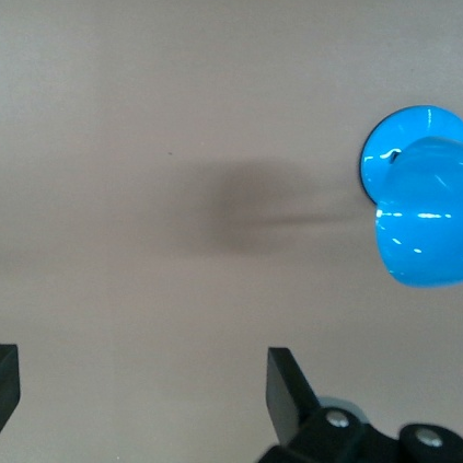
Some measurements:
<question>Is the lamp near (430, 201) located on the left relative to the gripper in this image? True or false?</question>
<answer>false</answer>
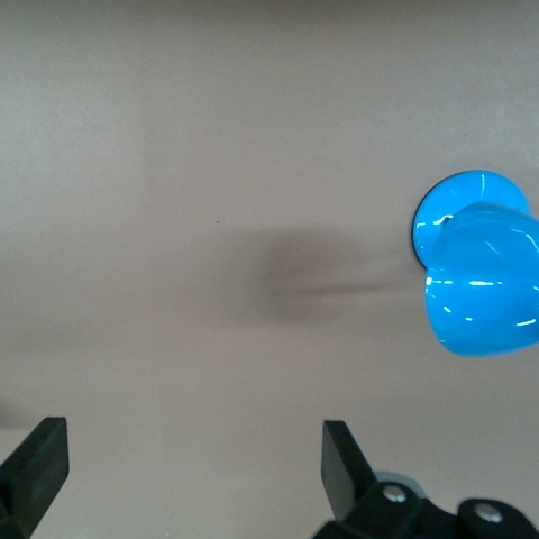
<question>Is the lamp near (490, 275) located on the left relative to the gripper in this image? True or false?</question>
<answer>false</answer>
